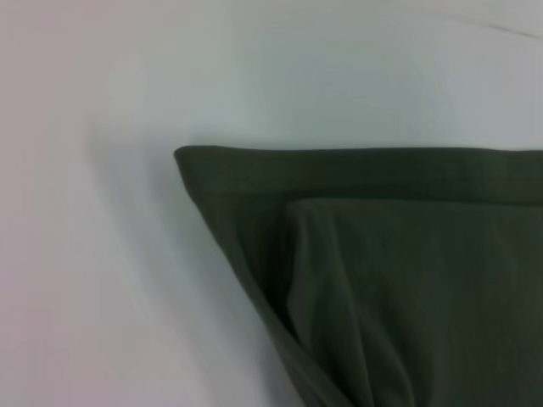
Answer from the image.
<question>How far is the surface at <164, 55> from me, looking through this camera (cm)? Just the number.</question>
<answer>24.9</answer>
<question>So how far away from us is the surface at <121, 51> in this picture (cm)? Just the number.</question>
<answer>24.1</answer>
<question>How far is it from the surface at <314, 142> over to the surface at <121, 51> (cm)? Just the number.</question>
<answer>10.3</answer>
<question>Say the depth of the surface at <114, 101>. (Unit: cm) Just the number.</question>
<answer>23.1</answer>
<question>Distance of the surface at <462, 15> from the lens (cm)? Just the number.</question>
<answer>35.3</answer>
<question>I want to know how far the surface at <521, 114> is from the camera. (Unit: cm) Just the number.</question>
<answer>34.0</answer>
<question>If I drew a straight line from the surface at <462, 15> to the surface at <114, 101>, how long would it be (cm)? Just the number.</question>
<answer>24.8</answer>
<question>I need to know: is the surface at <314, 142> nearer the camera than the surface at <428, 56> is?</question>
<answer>Yep</answer>
